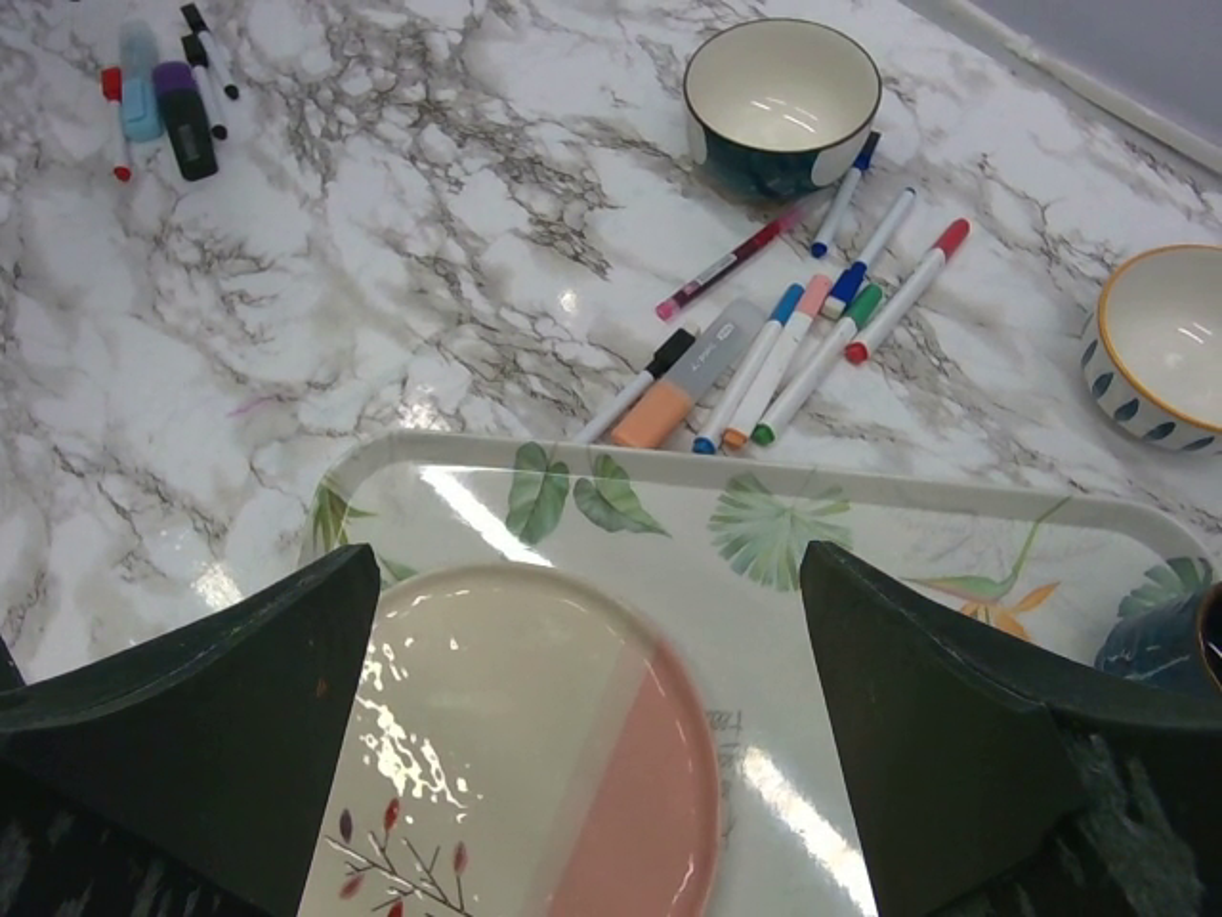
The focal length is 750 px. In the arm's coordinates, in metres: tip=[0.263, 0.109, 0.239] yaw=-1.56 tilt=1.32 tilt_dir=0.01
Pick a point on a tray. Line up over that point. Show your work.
Tray: at (694, 539)
Going straight down, the gripper lands at: (618, 709)
Gap right in the picture ≈ 0.039 m
Gap up in the picture ≈ 0.083 m
Picture right, in the arm's axes = (cos(yaw), sin(yaw)) = (cos(-1.56), sin(-1.56)) = (0.011, -1.000)
Picture up, in the arm's axes = (-sin(yaw), cos(yaw)) = (1.000, 0.011)
Move = gap right * picture right + gap up * picture up = 0.039 * (0.011, -1.000) + 0.083 * (1.000, 0.011) = (0.083, -0.038) m
Goal = tip + move = (0.263, 0.109) + (0.083, -0.038) = (0.346, 0.071) m
Length of the move = sqrt(0.083^2 + (-0.038)^2) = 0.091 m
Lined up before the move (within 0.02 m)? 0.091 >= 0.02, so no
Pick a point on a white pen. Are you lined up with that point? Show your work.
White pen: at (850, 281)
Going straight down, the gripper lands at: (618, 709)
Gap right in the picture ≈ 0.139 m
Gap up in the picture ≈ 0.237 m
Picture right, in the arm's axes = (cos(yaw), sin(yaw)) = (cos(-1.56), sin(-1.56)) = (0.011, -1.000)
Picture up, in the arm's axes = (-sin(yaw), cos(yaw)) = (1.000, 0.011)
Move = gap right * picture right + gap up * picture up = 0.139 * (0.011, -1.000) + 0.237 * (1.000, 0.011) = (0.239, -0.136) m
Goal = tip + move = (0.263, 0.109) + (0.239, -0.136) = (0.502, -0.027) m
Length of the move = sqrt(0.239^2 + (-0.136)^2) = 0.275 m
Lined up (within 0.02 m)? 0.275 >= 0.02, so no
